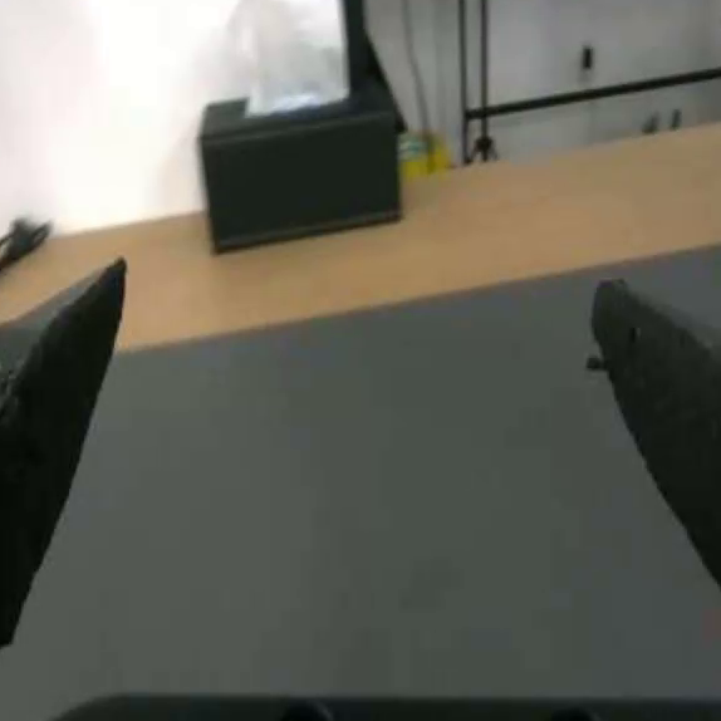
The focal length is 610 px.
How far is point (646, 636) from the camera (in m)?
0.265
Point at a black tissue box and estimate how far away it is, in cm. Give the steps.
Pixel: (299, 173)
Edge pixels: (204, 179), (397, 152)
Apparent size = √((397 - 204)² + (179 - 152)²) = 195 px
Physical size ≈ 19.4 cm
Distance = focal length · physical size / apparent size = 610 · 19.4 / 195 = 60.7 cm
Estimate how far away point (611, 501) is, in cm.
32.3
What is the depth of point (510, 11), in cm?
282.6
